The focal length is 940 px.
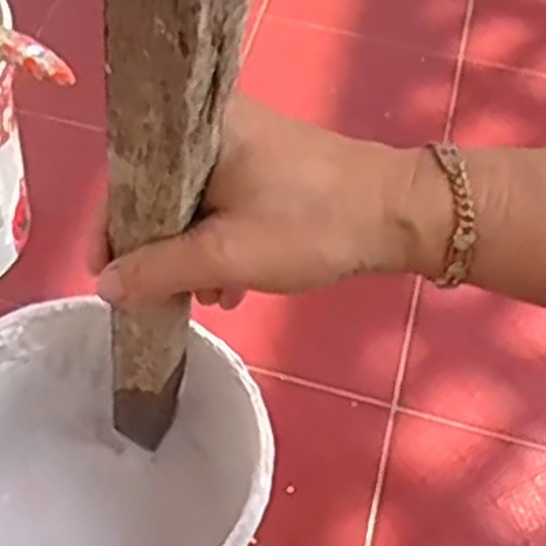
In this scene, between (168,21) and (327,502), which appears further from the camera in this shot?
(327,502)

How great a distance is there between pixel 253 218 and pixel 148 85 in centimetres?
6.9

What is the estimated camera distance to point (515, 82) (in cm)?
91.8

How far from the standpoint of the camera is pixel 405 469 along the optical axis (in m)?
0.674

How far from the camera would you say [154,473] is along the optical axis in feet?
1.935

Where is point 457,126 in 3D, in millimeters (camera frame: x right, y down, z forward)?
(164, -131, 868)

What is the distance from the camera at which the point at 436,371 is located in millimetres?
711

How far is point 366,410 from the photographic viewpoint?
69.7 cm

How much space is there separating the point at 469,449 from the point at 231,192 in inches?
16.55

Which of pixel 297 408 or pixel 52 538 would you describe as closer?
pixel 52 538

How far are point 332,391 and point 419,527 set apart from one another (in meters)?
0.115

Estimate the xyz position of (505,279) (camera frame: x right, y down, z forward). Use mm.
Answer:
(81, 2, 339)

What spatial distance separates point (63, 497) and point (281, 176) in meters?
0.325

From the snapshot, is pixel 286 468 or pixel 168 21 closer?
pixel 168 21

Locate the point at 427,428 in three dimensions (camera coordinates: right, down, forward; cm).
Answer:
(11.2, 11.4, 69.8)

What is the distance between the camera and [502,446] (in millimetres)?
693

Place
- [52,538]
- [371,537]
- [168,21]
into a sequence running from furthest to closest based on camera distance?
[371,537] → [52,538] → [168,21]

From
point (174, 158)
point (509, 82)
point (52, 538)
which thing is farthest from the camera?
point (509, 82)

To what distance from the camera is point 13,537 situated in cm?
55.0

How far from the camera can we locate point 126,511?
1.899 ft

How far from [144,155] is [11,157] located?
38.0 cm

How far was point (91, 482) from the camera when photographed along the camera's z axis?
580mm

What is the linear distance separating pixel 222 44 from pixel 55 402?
1.202ft
